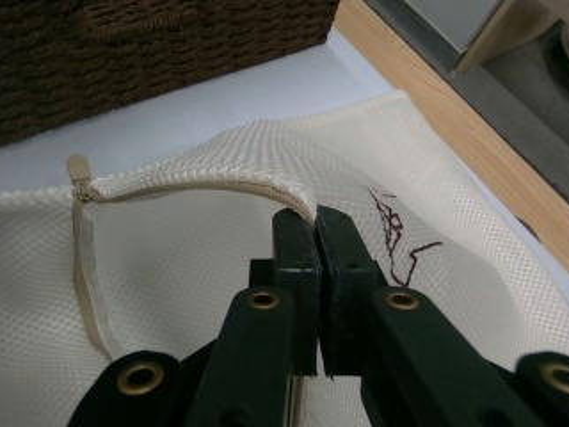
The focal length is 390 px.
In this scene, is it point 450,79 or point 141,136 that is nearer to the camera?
point 141,136

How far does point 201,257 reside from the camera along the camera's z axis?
23.5 cm

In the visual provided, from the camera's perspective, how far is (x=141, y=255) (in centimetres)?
22.6

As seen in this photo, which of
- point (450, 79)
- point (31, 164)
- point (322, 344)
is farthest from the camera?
point (450, 79)

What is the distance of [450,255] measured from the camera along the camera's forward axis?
28.9cm

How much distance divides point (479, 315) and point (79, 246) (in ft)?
0.864

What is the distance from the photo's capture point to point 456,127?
15.58 inches

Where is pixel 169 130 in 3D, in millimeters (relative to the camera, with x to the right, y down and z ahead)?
(-92, -66, 305)

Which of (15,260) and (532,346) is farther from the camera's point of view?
(532,346)

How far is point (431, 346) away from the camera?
0.060 metres

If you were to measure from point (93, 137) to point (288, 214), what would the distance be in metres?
0.231

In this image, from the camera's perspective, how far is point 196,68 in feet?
1.038

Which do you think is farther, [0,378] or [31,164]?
[31,164]

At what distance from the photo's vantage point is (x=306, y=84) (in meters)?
0.360

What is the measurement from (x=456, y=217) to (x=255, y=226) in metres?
0.171

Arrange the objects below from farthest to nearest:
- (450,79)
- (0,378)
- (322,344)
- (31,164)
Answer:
(450,79) → (31,164) → (0,378) → (322,344)

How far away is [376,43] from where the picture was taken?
17.08 inches

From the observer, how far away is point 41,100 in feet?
0.842

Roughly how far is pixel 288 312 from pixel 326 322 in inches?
0.73

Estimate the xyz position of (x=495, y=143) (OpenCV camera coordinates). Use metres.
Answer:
(0.215, -0.072, 0.398)

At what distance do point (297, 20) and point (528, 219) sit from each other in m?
0.277

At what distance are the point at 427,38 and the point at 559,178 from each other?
0.655 m

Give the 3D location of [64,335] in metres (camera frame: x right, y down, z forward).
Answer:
(-0.117, 0.065, 0.201)
